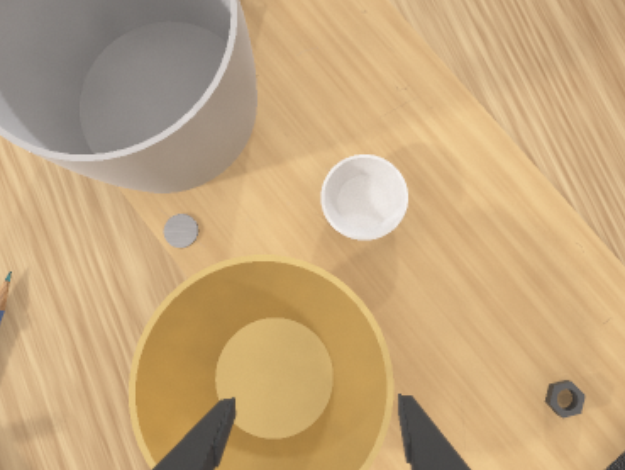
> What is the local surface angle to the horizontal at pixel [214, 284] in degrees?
63
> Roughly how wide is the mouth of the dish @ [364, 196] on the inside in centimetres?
5.0
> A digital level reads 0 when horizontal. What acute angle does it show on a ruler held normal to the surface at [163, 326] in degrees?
27
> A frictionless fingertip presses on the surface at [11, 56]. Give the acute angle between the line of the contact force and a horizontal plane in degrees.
3
